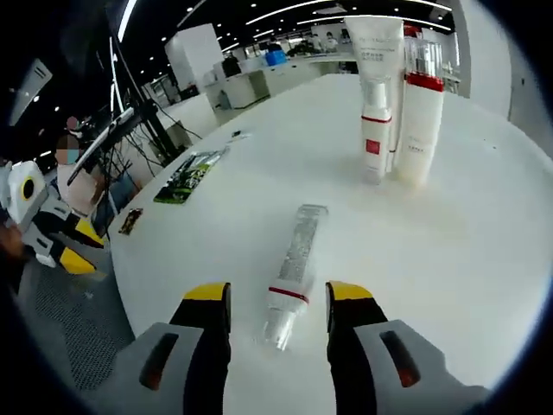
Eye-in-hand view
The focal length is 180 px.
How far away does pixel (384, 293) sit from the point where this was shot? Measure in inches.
4.5 in, roughly.
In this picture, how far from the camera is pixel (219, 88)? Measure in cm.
Looks like 340.8 cm.
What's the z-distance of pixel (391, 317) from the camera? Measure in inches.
Roughly 3.8 in.
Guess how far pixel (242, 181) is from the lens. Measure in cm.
I'd estimate 25.8 cm.
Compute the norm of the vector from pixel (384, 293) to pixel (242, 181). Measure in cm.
Roughly 22.3 cm in a straight line.
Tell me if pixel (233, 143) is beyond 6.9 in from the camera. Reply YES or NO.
YES
